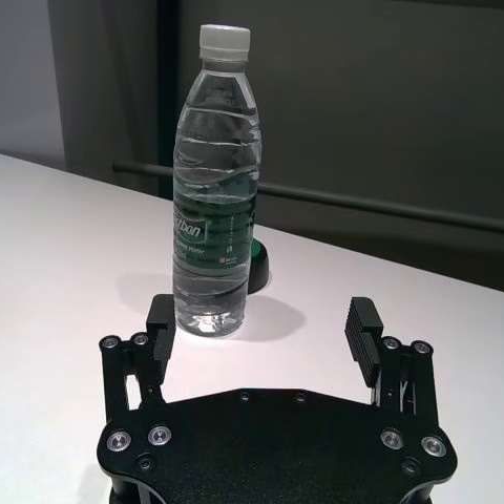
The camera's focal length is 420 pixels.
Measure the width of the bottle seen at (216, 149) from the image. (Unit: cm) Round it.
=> 6 centimeters.
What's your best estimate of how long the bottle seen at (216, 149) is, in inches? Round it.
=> 9 inches.
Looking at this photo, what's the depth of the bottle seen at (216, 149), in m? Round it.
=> 0.27 meters.
